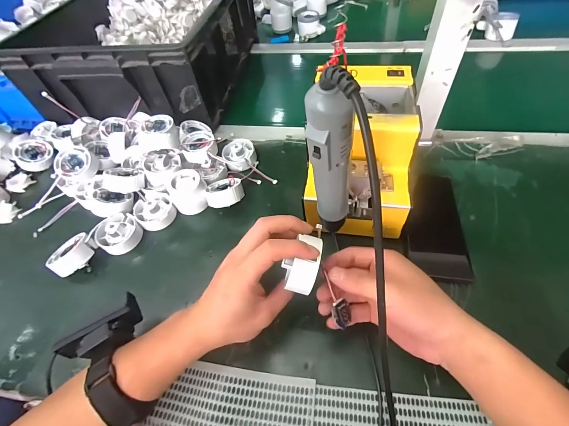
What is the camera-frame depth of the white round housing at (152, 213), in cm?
44.3
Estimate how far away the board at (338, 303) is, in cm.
28.3
